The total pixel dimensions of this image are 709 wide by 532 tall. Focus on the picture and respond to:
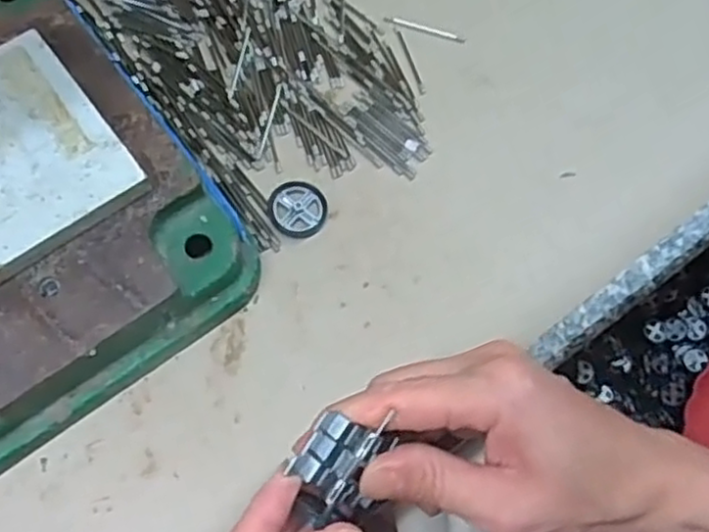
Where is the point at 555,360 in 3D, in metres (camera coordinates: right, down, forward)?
(0.090, 0.042, 0.329)

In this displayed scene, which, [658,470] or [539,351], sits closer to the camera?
[658,470]

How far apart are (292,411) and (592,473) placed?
0.398ft

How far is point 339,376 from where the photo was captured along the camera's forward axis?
31.4 cm

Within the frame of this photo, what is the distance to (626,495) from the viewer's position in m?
0.254

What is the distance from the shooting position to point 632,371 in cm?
78.2

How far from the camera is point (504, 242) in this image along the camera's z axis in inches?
13.64

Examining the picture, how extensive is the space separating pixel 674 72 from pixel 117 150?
28.1 centimetres

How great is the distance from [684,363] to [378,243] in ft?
1.849

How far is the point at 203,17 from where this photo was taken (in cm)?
37.8

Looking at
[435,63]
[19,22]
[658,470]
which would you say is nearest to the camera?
[658,470]

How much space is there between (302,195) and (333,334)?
6.9 centimetres

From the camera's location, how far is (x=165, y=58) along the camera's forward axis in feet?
1.203

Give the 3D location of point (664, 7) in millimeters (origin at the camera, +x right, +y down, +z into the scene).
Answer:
(167, -140, 403)

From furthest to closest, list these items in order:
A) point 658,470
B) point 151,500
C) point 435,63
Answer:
point 435,63 > point 151,500 > point 658,470

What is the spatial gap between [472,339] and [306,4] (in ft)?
0.657

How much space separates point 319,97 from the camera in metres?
0.366

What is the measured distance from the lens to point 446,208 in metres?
0.349

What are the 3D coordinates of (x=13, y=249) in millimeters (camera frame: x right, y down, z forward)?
(-132, -6, 270)

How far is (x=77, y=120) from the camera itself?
0.293m

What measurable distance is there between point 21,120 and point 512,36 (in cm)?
25.1

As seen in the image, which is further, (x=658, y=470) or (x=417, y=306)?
(x=417, y=306)

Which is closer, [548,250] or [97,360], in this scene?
[97,360]
